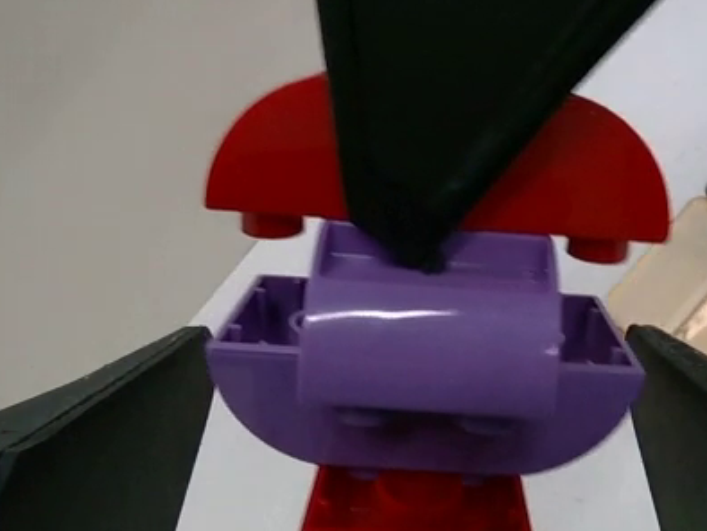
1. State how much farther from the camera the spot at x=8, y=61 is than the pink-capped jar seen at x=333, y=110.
not in this picture
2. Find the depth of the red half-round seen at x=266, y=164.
about 95 mm
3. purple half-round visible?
yes
